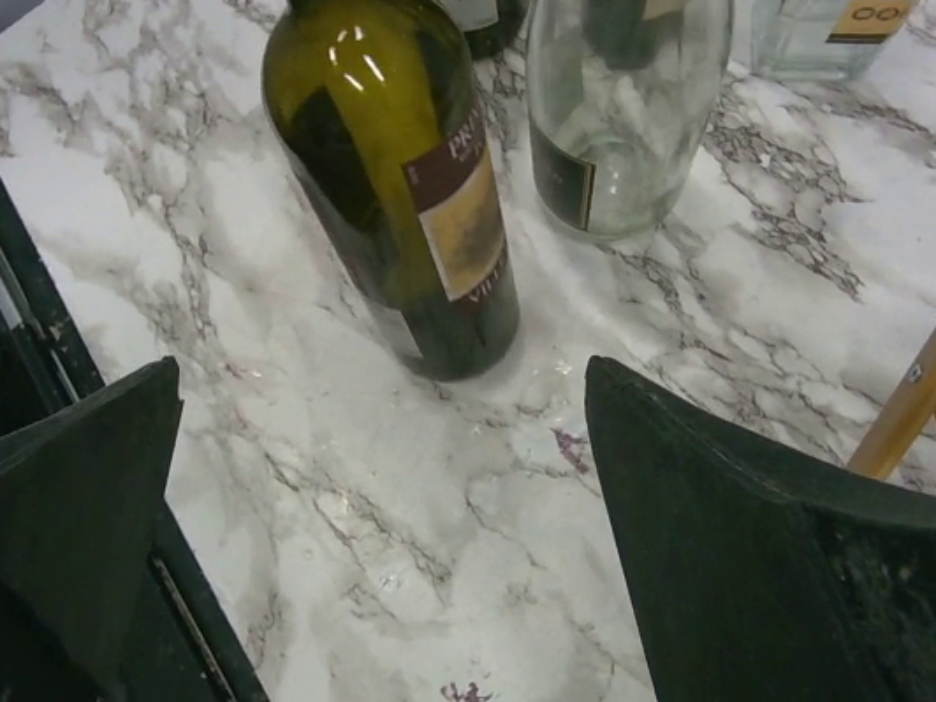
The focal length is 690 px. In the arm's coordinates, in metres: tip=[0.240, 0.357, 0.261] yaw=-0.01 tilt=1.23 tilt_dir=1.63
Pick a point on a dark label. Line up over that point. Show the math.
Dark label: pixel (449, 182)
Where the gripper would land: (487, 471)
Offset right in the picture ≈ 0.008 m (measured parallel to the ground, though from here the point appears left of the landing spot)
Offset up in the picture ≈ 0.084 m
Picture right, in the arm's axes = (cos(yaw), sin(yaw)) = (cos(-0.01), sin(-0.01)) = (1.000, -0.010)
Picture up, in the arm's axes = (-sin(yaw), cos(yaw)) = (0.010, 1.000)
Move = offset right × picture right + offset up × picture up = 0.008 × (1.000, -0.010) + 0.084 × (0.010, 1.000) = (0.009, 0.084) m
Goal = tip + move = (0.240, 0.357) + (0.009, 0.084) = (0.249, 0.441) m
Length of the move = √(0.009² + 0.084²) = 0.084 m
Lined up to begin with (within 0.02 m)? 0.084 ≥ 0.02, so no
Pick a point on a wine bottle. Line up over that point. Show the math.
Wine bottle: pixel (372, 99)
Where the gripper would land: (487, 471)
Offset right in the picture ≈ -0.011 m
Offset up in the picture ≈ 0.095 m
Picture right, in the arm's axes = (cos(yaw), sin(yaw)) = (cos(-0.01), sin(-0.01)) = (1.000, -0.010)
Picture up, in the arm's axes = (-sin(yaw), cos(yaw)) = (0.010, 1.000)
Move = offset right × picture right + offset up × picture up = -0.011 × (1.000, -0.010) + 0.095 × (0.010, 1.000) = (-0.010, 0.095) m
Goal = tip + move = (0.240, 0.357) + (-0.010, 0.095) = (0.230, 0.452) m
Length of the move = √((-0.010)² + 0.095²) = 0.096 m
Lined up to begin with (within 0.02 m)? 0.096 ≥ 0.02, so no
